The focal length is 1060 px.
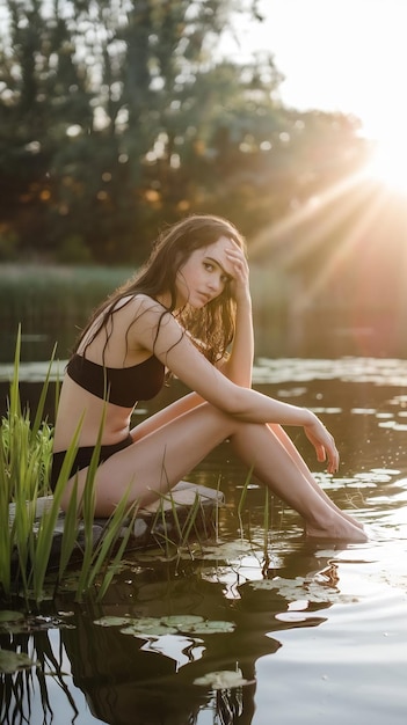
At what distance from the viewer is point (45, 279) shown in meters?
20.4

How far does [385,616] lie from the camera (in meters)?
3.00

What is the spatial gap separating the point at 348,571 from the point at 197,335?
1.09 m

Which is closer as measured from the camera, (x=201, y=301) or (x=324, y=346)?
(x=201, y=301)

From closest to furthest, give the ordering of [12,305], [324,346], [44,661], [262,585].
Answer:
[44,661] → [262,585] → [324,346] → [12,305]

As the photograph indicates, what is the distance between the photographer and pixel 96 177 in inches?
1180

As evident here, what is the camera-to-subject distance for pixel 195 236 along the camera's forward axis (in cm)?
371

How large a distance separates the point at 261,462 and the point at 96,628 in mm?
1034

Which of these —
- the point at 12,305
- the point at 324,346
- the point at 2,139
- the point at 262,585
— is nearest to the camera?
the point at 262,585

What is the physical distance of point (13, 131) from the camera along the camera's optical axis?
102ft

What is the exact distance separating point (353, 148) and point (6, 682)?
30990 mm

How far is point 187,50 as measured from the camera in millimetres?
30656

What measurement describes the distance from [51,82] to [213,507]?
95.3 ft

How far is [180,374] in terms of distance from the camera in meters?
3.59

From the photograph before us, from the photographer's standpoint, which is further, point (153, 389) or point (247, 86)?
point (247, 86)

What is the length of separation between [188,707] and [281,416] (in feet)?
4.81

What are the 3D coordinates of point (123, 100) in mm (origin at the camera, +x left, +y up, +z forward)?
(2289, 7513, 30219)

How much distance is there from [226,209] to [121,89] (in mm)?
4633

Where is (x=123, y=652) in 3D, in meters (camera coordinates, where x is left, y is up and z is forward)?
(0.21, -0.75, 2.73)

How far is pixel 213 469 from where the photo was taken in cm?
565

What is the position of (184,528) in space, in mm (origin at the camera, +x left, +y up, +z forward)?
(68, -613, 3895)

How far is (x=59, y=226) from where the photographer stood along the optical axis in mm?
30656

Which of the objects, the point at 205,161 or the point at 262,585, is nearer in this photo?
the point at 262,585
